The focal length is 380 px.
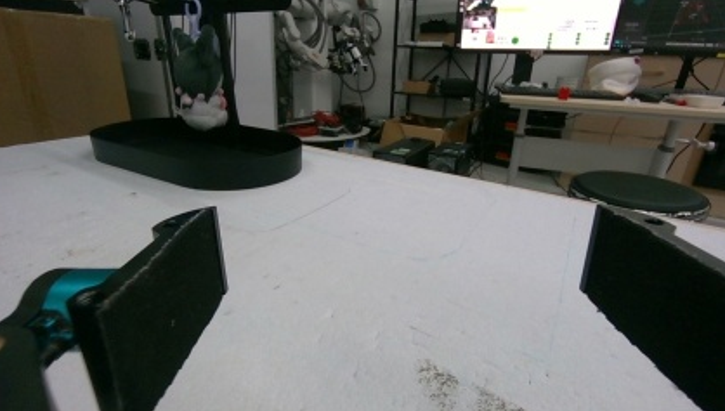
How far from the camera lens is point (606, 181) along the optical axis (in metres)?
1.03

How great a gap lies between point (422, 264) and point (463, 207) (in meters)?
0.12

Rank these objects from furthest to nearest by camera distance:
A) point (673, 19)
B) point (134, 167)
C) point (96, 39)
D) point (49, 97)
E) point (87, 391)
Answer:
point (96, 39), point (49, 97), point (673, 19), point (134, 167), point (87, 391)

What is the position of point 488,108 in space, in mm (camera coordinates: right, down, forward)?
(876, -677, 2623)

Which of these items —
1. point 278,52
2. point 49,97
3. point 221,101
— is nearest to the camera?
point 221,101

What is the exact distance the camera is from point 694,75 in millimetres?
1611

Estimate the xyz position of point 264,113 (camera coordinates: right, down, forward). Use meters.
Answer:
(-0.688, -0.645, 2.640)

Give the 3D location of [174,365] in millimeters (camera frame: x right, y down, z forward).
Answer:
(-36, 30, 71)

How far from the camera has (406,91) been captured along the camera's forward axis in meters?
2.98

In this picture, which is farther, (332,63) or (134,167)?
(332,63)

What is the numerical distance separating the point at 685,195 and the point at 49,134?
7.317 feet

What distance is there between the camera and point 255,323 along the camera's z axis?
0.642ft

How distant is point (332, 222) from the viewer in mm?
311

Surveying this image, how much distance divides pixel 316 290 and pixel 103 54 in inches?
78.93

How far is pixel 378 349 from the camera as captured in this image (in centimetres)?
18.2

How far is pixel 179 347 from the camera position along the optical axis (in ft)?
0.24

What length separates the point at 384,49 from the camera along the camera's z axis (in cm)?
321.1

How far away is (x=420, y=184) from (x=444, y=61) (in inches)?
117.80

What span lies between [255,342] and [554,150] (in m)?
1.79

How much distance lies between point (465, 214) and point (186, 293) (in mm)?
289

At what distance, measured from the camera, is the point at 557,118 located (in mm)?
2395

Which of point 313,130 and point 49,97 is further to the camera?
point 313,130

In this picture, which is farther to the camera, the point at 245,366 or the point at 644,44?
the point at 644,44
